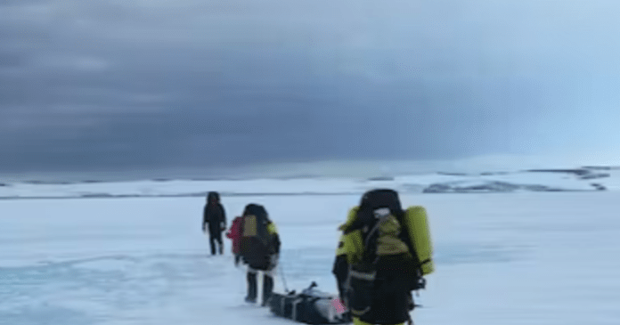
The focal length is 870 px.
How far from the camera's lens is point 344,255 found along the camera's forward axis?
5.92m

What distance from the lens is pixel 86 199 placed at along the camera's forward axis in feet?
250

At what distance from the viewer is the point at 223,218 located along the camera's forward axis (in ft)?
55.4

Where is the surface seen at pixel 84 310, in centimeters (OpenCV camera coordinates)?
(-281, 184, 1071)

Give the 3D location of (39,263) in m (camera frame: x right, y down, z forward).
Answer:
(-5.32, 1.98, 16.92)

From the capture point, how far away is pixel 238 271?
15189 mm

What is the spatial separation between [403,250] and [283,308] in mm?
4637

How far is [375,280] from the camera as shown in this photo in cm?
572

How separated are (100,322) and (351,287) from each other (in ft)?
16.0

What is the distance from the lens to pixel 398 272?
572cm

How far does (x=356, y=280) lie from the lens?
5774 mm

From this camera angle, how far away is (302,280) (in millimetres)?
13783

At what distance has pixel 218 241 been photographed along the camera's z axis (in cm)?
1814

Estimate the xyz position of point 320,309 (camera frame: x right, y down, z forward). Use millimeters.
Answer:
(112, 1624, 9592)
